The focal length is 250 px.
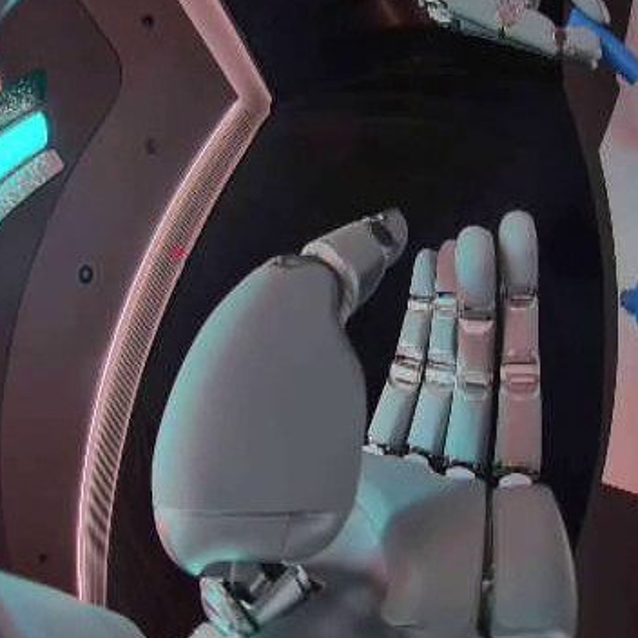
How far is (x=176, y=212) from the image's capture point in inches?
47.97

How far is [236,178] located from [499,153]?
1.294 m

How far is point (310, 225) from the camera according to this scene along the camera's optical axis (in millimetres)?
913

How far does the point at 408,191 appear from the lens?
73.9cm

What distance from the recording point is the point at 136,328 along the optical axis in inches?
47.55

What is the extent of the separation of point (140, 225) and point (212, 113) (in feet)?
2.132

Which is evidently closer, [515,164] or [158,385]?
[515,164]

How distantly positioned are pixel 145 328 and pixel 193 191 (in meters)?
0.669

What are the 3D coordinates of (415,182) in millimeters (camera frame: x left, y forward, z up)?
(-317, 732, 369)

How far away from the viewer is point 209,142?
1.239 meters

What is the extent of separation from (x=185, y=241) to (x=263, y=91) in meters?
0.877

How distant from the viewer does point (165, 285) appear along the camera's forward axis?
49.67 inches

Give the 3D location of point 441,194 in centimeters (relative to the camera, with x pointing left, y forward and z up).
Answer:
(-37.9, 67.4, 31.6)

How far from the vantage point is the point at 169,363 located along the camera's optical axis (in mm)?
1135

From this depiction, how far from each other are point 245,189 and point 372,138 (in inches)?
27.13

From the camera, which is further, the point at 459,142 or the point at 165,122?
the point at 165,122

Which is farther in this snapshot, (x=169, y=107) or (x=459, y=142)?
(x=169, y=107)

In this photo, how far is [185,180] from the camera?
1.214 meters

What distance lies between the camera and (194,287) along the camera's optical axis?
119.7 centimetres

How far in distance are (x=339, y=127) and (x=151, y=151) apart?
0.995 m

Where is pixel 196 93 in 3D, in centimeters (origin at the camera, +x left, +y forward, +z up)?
(72.6, 109.2, 99.3)
